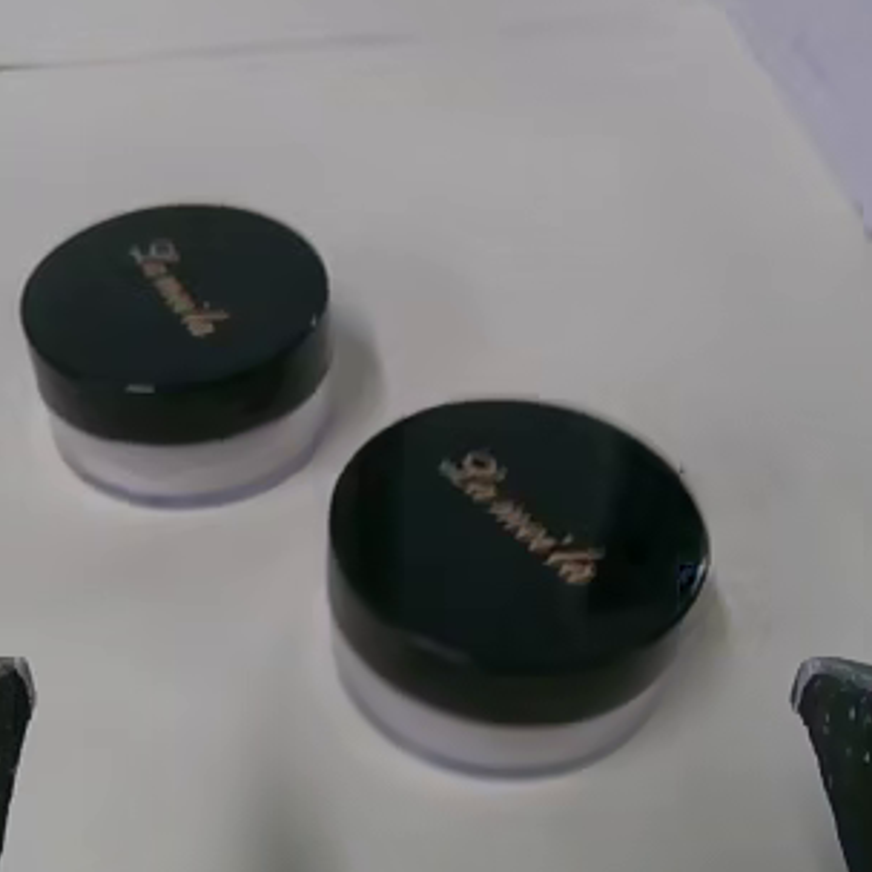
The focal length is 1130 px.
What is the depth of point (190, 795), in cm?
15.4
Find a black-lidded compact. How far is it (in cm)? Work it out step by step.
Pixel: (520, 546)
Opposite edges: (331, 588), (701, 588)
Apparent size = 701 - 331 = 370 px
True size ≈ 4.8 cm
Depth = focal length * true size / apparent size = 1130 * 4.8 / 370 = 14.7 cm
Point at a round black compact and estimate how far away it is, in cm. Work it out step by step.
Pixel: (176, 322)
Opposite edges: (32, 354), (328, 354)
Apparent size = 328 - 32 = 296 px
True size ≈ 4.7 cm
Depth = focal length * true size / apparent size = 1130 * 4.7 / 296 = 17.9 cm
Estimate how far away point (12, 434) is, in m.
0.201
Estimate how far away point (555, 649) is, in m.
0.140
